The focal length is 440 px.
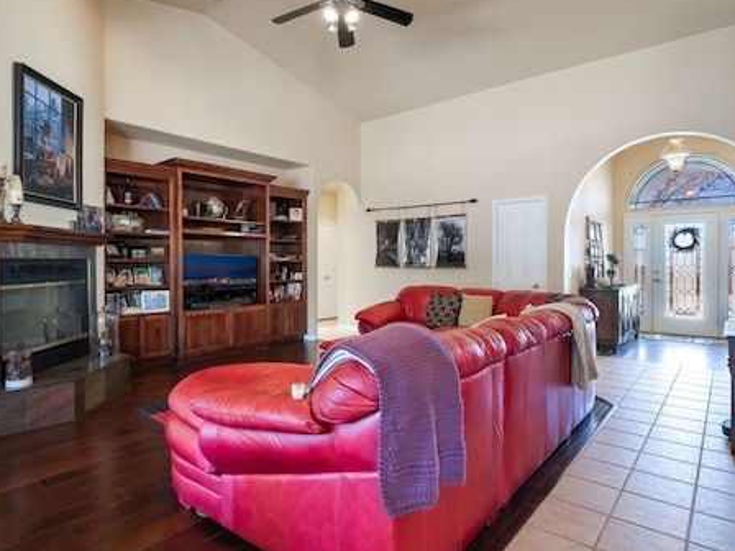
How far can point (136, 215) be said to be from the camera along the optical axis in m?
5.39

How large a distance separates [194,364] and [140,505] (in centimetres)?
315

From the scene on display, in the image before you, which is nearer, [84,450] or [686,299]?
[84,450]

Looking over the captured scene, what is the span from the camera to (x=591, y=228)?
22.5ft

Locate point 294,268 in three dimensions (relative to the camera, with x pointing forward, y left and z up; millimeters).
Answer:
(7064, 1187, 112)

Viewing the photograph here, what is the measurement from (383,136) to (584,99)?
10.4 feet

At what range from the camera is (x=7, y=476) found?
250 cm

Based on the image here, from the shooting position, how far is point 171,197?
5.42 m

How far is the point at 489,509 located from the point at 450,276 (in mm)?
5104

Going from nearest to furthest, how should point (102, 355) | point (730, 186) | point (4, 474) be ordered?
point (4, 474), point (102, 355), point (730, 186)

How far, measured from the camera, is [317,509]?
60.1 inches

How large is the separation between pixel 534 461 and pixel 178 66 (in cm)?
565

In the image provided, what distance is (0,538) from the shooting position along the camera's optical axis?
76.0 inches

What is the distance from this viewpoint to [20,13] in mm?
3456

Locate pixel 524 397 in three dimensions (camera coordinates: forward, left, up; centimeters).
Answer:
(228, -81, -64)

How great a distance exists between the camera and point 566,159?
587 cm

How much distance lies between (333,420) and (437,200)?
237 inches

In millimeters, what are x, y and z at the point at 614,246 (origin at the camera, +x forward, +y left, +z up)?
(8097, -4494, 515)

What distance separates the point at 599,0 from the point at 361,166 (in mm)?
4239

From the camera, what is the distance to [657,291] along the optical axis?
786cm

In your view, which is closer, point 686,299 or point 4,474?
point 4,474

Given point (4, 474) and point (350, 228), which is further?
point (350, 228)

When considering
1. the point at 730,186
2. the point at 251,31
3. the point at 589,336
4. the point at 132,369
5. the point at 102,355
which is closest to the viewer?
the point at 589,336
